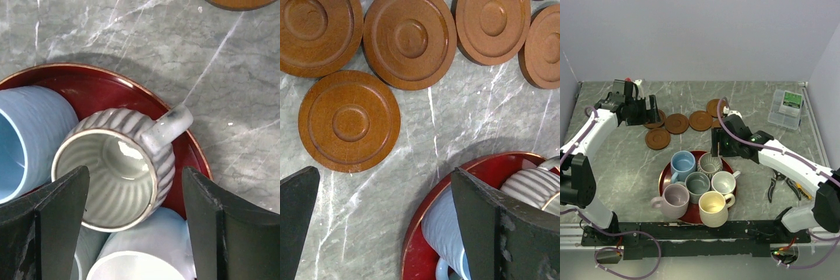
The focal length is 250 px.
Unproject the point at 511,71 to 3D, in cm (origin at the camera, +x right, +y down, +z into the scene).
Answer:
(12.1, -9.2, 35.1)

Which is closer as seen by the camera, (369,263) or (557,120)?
(369,263)

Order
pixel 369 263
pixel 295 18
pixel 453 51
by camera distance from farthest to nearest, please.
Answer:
pixel 369 263, pixel 453 51, pixel 295 18

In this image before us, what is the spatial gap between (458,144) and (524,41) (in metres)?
0.16

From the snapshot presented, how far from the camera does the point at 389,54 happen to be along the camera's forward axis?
0.874ft

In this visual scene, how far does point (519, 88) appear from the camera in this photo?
0.36 metres

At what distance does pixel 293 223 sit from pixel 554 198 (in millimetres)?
324

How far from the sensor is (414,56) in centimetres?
28.1

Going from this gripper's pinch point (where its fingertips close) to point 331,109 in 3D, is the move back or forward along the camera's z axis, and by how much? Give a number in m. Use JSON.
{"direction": "forward", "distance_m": 0.104}

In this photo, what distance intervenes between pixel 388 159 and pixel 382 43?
130 millimetres

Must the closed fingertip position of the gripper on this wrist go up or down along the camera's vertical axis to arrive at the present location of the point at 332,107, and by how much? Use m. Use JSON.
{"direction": "up", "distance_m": 0.052}

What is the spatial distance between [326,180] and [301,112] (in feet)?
0.26

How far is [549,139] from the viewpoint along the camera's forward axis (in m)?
0.41

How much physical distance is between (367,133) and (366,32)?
0.10m

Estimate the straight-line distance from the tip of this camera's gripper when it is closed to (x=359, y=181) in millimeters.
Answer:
153

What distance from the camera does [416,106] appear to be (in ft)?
0.99

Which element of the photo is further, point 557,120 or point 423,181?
point 557,120

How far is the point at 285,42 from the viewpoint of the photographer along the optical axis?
222 mm

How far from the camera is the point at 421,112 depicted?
1.004 ft

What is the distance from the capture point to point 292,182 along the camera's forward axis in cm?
10.7

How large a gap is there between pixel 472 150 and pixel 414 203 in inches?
4.15

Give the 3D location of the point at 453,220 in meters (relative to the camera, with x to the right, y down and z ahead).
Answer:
(0.035, 0.085, 0.270)

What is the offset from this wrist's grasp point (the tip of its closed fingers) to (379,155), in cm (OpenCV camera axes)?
(-2.5, -0.1, 13.5)

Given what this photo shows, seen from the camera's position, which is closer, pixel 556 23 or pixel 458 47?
pixel 458 47

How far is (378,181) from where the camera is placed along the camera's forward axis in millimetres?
300

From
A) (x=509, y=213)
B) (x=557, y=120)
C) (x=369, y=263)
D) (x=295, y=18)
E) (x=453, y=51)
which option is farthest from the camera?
(x=557, y=120)

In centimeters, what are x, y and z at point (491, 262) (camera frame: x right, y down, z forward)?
(2.5, 4.3, 9.1)
